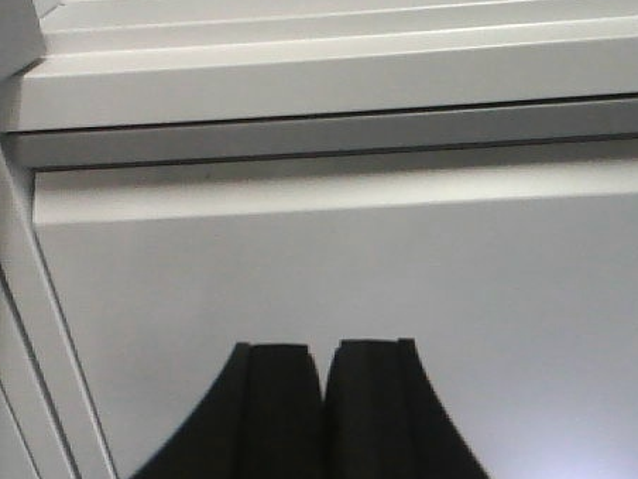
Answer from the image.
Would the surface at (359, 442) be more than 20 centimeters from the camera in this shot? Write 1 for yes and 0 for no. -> 0
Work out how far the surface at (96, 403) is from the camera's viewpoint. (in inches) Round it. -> 15
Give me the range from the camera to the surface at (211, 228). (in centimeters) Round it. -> 31
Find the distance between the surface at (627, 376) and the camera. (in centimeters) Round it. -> 35
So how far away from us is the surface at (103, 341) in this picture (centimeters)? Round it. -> 35
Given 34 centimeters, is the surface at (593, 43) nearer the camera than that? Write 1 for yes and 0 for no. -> 1
